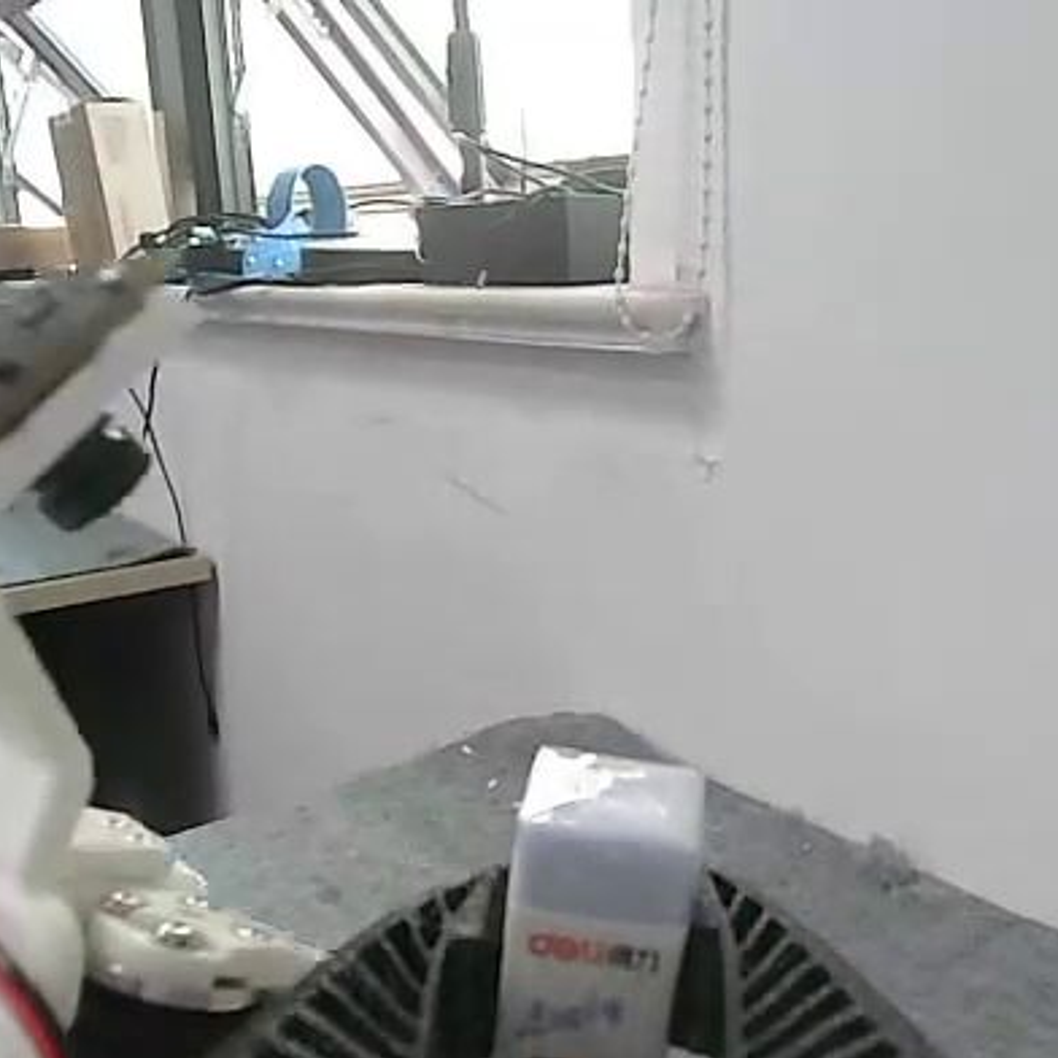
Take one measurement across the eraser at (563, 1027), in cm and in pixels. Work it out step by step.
Physical span ≈ 1.6 cm
Edge pixels: (498, 1018), (667, 1042)
Apparent span = √((667 − 498)² + (1042 − 1018)²) = 171 px
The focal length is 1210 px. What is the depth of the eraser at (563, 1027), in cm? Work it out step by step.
Distance from the camera = focal length × physical span / apparent span = 1210 × 1.6 / 171 = 11.3 cm
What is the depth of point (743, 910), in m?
0.115
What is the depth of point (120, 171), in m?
1.579
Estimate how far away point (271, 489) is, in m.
1.235
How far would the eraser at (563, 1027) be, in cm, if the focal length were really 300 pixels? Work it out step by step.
Distance from the camera = focal length × physical span / apparent span = 300 × 1.6 / 171 = 2.8 cm
